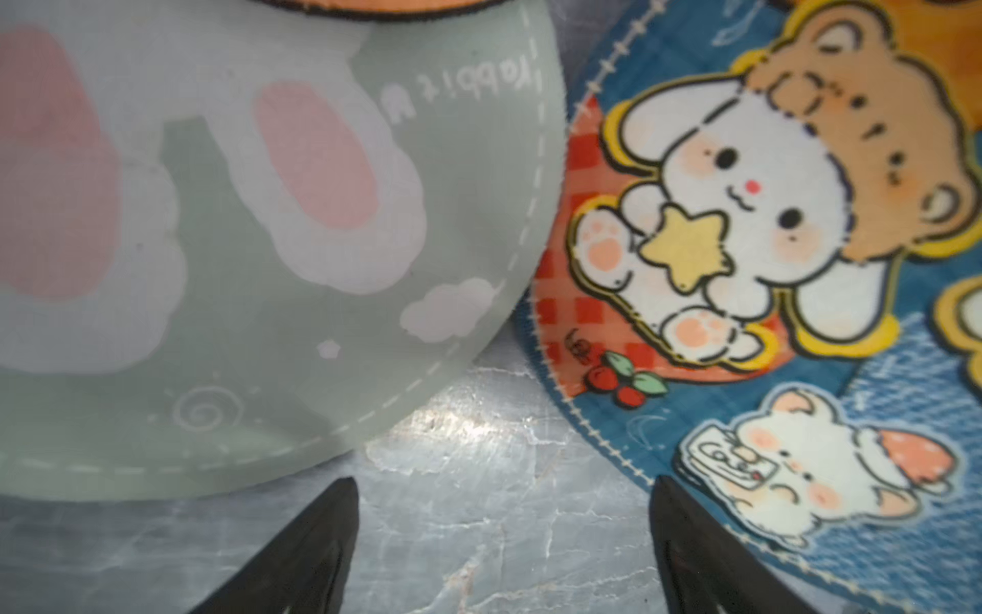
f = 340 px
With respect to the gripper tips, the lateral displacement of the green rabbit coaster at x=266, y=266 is 5.5cm left.
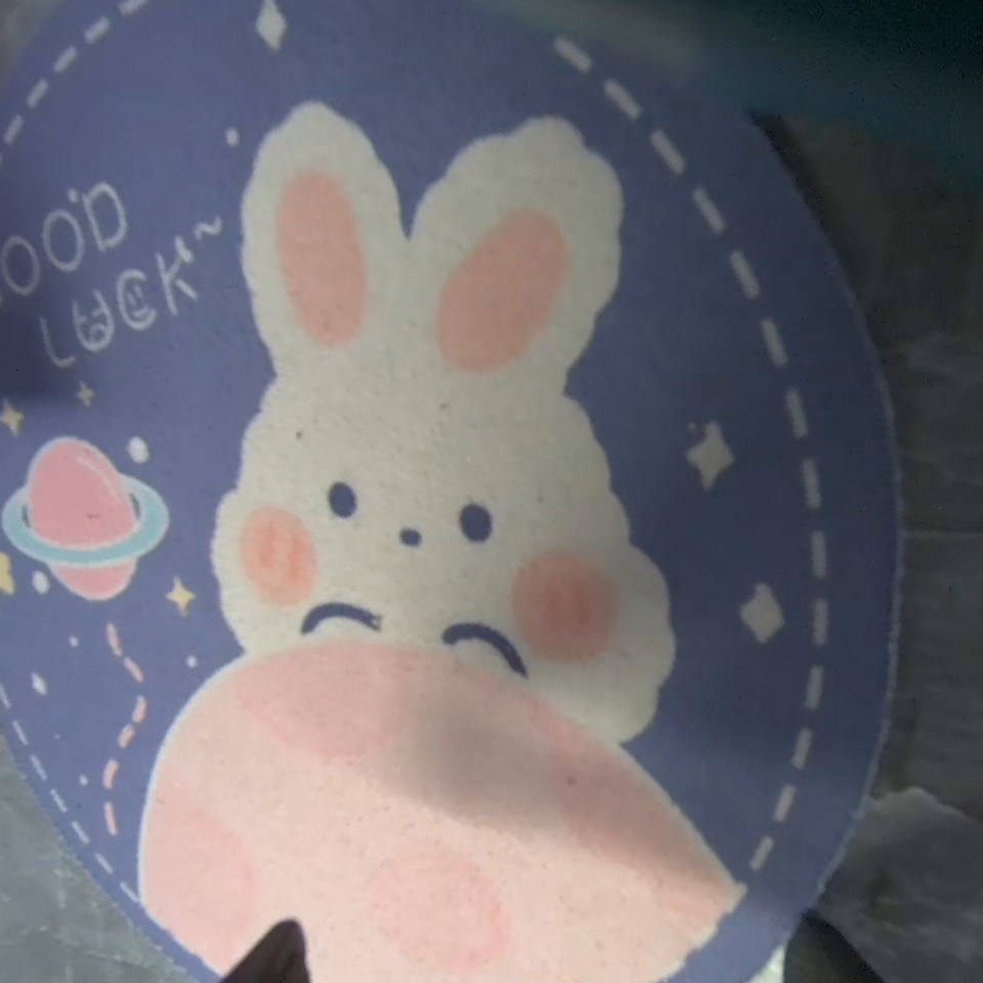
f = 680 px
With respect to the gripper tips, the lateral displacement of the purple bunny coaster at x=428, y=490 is 1.7cm left.
